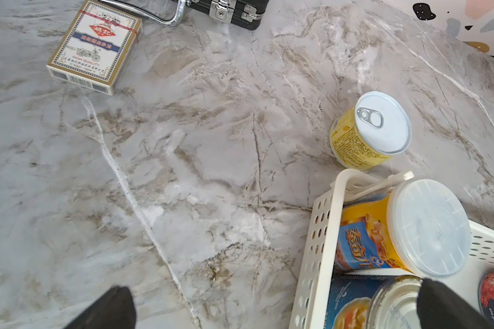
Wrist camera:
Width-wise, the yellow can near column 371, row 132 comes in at 9.4 cm.
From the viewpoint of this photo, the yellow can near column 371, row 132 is 32.9 cm away.
